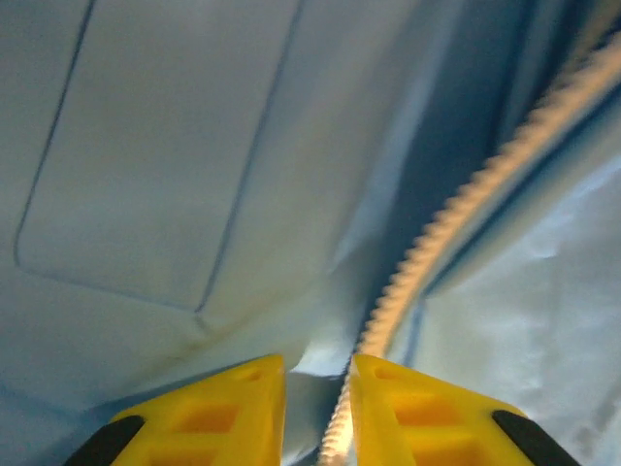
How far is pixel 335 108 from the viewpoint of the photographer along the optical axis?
84 millimetres

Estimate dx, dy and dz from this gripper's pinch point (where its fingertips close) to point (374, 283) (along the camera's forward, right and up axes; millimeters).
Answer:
(5, 15, 22)

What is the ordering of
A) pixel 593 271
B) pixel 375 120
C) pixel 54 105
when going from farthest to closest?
pixel 593 271 → pixel 375 120 → pixel 54 105

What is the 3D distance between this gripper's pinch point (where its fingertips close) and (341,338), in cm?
1.1

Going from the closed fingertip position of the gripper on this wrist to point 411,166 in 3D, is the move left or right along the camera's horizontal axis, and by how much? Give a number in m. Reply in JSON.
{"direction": "right", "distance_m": 0.024}

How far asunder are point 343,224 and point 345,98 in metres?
0.03

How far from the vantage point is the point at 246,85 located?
75 millimetres

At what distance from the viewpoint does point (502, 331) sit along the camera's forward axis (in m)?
0.12

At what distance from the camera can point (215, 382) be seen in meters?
0.08

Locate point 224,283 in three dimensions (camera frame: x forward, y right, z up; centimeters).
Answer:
(8.1, -1.8, -1.1)

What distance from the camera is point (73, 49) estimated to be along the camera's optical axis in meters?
0.06

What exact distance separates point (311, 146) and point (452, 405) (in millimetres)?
58

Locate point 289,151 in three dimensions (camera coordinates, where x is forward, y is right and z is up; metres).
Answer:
(0.082, -0.005, 0.017)

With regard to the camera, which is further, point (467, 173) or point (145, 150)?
point (467, 173)

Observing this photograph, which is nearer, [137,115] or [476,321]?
[137,115]

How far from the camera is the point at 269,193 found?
82 millimetres

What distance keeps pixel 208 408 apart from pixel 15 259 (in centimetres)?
4.3

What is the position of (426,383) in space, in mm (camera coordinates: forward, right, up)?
(73, 22, -29)

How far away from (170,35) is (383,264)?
69 millimetres

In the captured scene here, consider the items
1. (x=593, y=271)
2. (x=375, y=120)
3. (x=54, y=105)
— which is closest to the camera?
(x=54, y=105)

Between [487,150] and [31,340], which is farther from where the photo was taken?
[487,150]

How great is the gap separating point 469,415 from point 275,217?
0.05 m

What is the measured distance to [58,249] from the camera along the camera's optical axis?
0.220 feet

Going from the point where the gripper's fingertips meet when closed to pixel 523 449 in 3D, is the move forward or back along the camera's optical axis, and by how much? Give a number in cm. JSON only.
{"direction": "back", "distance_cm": 4.0}

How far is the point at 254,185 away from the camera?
3.15 inches

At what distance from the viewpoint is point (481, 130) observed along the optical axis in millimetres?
102
